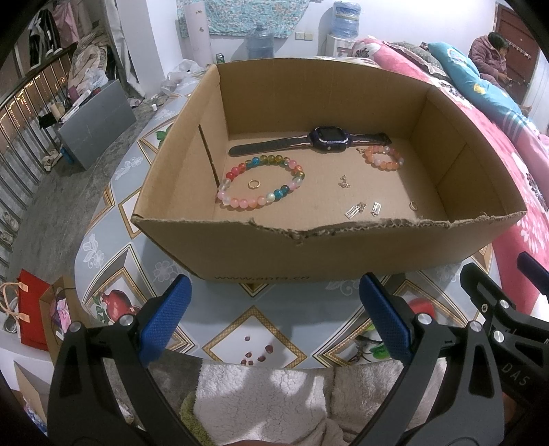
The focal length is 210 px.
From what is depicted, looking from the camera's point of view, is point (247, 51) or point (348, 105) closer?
point (348, 105)

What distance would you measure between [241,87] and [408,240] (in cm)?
24.4

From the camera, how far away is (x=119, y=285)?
175 mm

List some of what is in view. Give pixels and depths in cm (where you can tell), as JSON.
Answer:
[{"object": "table", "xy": [254, 329], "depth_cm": 16.2}, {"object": "red bag", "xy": [33, 312]}, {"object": "open cardboard box", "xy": [240, 250], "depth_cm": 10.6}, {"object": "dark watch", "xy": [329, 139], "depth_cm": 25.8}, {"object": "multicoloured bead bracelet", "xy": [261, 202]}, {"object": "small pendant", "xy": [344, 182], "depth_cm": 23.6}]

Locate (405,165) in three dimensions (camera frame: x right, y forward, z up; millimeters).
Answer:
(185, 254, 75)

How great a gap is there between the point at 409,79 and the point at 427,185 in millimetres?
151

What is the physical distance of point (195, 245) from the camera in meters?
0.10

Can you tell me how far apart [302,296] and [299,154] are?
173 mm

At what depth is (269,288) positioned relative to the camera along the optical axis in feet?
0.59

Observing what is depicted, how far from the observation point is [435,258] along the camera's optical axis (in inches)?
5.51

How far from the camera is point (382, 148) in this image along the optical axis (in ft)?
0.86

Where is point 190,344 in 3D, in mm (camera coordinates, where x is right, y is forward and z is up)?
(-78, 156, -116)

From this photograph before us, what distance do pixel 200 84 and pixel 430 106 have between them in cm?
29.8

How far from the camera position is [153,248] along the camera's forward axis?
0.646 feet

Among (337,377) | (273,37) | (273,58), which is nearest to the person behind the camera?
(337,377)

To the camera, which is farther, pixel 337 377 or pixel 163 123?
pixel 163 123

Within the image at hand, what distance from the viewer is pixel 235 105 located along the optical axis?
0.25 meters

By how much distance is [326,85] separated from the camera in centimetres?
22.1
